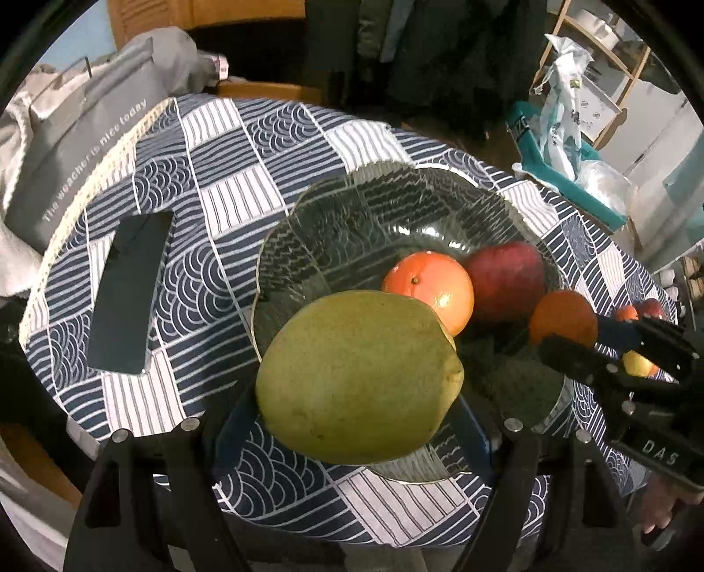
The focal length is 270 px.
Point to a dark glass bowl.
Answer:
(352, 207)

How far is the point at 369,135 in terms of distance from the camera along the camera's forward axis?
0.840ft

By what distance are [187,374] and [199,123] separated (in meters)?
0.297

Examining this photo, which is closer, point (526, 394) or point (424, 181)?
point (526, 394)

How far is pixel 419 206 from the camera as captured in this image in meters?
0.240

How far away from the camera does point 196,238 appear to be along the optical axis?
213mm

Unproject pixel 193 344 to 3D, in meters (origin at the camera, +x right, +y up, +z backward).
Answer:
(-0.122, -0.037, -0.183)

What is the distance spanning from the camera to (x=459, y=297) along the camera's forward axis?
166 mm

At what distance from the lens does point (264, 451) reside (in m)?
0.154

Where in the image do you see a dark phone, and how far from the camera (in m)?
[129, 292], 0.180 m

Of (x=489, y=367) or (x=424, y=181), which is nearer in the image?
(x=489, y=367)

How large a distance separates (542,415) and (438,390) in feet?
0.441

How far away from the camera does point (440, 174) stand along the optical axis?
222 millimetres

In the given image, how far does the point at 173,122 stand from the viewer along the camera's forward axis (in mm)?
247

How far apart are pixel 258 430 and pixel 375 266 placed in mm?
159

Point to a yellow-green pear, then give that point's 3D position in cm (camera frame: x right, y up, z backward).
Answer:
[359,378], at (0.3, -2.3, -7.4)

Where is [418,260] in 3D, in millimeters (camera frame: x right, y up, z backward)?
(45, 24, -172)

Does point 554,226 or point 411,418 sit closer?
point 411,418

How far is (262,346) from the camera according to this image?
0.486 ft

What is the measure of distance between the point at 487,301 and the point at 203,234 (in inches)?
9.53

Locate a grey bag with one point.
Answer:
(74, 141)
